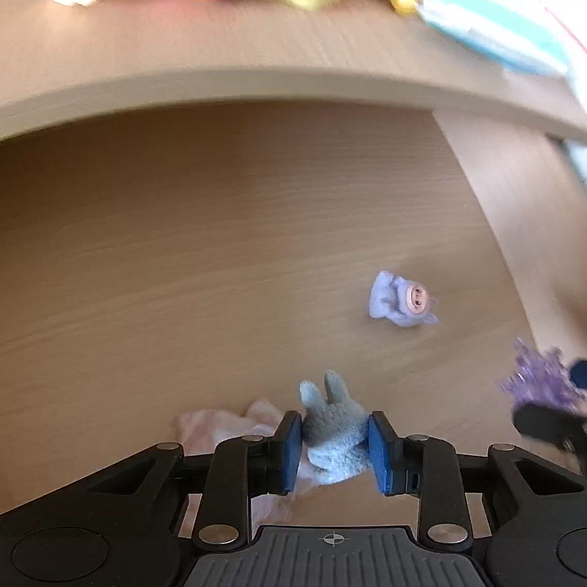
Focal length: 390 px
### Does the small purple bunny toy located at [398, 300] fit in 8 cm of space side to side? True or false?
true

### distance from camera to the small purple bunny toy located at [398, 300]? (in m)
0.244

